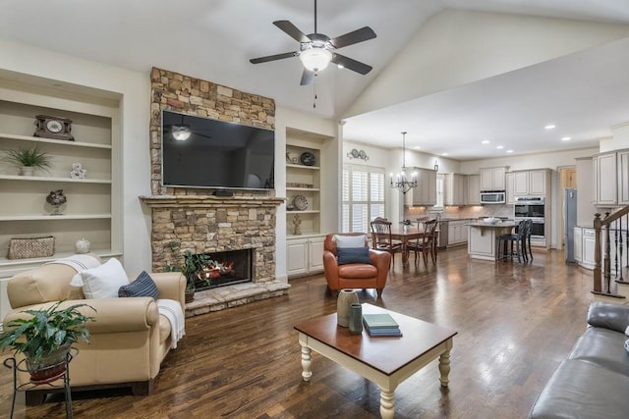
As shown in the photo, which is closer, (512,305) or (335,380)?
(335,380)

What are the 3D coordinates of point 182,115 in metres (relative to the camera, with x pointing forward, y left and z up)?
(4.04, 1.75, 1.25)

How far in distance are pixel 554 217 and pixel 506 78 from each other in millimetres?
7080

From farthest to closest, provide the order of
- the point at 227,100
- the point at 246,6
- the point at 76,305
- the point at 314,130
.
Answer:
the point at 314,130 > the point at 227,100 > the point at 246,6 > the point at 76,305

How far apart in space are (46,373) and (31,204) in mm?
2870

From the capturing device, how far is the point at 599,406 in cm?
129

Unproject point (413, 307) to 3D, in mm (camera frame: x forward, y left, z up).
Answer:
(4023, -1306, -1300)

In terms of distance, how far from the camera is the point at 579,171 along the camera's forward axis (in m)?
6.90

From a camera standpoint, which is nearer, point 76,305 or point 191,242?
point 76,305

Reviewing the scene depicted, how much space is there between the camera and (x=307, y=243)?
575 cm

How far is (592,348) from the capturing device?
187cm

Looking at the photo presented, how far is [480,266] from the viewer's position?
260 inches

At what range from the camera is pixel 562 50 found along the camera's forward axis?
3.43m

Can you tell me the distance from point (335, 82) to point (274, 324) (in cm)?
397

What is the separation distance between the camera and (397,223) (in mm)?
8430

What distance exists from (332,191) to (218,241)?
8.41 feet

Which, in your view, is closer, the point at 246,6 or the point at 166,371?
the point at 166,371

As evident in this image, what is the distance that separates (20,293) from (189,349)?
1366 mm

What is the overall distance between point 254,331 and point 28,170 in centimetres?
313

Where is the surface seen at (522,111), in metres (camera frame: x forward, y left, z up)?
(5.29, -3.61, 1.71)

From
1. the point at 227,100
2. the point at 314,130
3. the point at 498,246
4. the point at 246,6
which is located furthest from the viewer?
the point at 498,246

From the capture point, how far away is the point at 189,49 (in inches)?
150

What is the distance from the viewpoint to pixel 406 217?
28.7 ft
